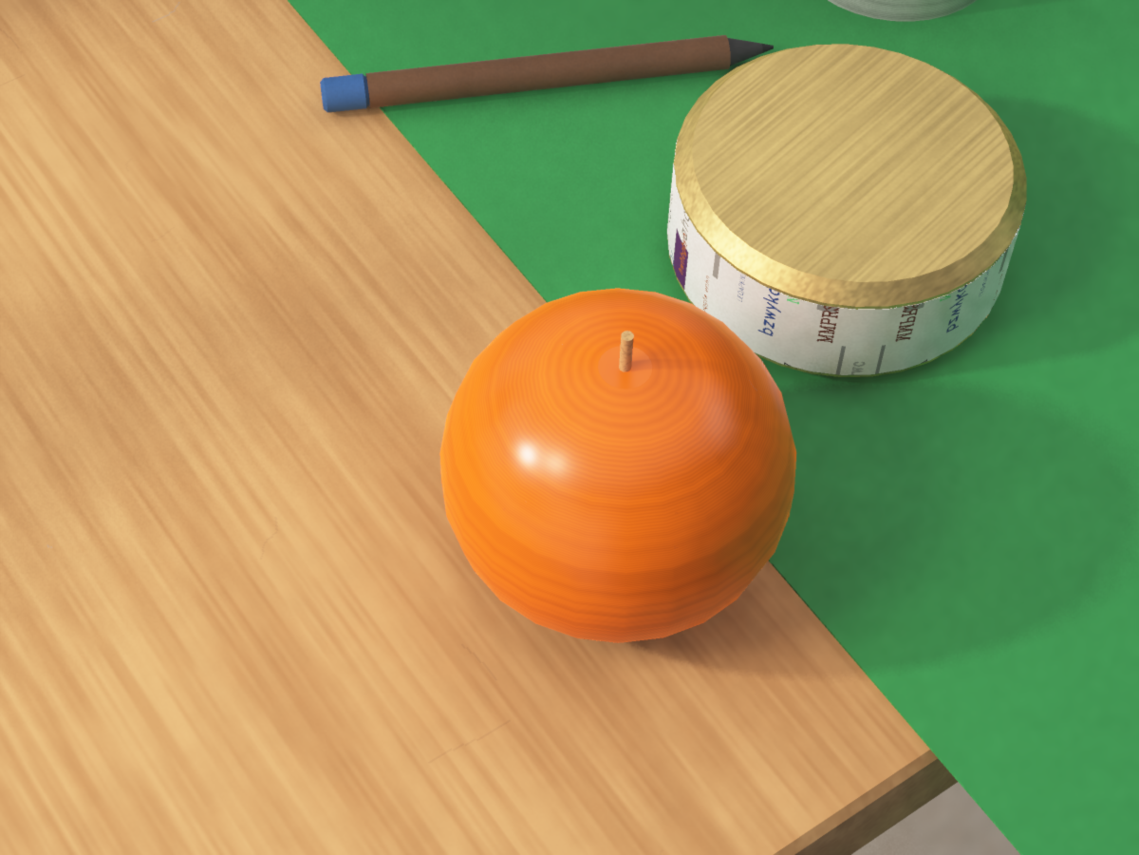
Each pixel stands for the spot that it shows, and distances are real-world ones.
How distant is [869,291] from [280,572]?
14.9 cm

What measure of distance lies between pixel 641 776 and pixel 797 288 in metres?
0.118

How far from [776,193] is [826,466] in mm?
66

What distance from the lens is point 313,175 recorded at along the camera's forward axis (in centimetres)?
53.6

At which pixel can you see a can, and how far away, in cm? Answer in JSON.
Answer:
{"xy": [845, 208], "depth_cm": 48.6}

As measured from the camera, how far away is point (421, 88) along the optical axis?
0.544 meters

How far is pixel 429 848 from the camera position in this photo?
16.88 inches

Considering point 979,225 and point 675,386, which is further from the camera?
point 979,225

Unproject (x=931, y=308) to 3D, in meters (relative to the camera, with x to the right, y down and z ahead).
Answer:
(0.084, -0.028, 0.480)

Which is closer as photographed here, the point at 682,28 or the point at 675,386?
the point at 675,386

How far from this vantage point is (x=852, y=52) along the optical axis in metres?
0.516

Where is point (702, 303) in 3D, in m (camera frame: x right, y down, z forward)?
(0.032, -0.030, 0.502)

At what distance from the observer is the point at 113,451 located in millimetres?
485

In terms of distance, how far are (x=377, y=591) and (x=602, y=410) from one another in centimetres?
8.4

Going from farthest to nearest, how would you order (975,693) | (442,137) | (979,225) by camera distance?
(442,137), (979,225), (975,693)

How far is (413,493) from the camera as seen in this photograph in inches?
18.89

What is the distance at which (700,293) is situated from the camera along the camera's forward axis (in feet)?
1.641

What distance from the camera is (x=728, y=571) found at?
1.378ft
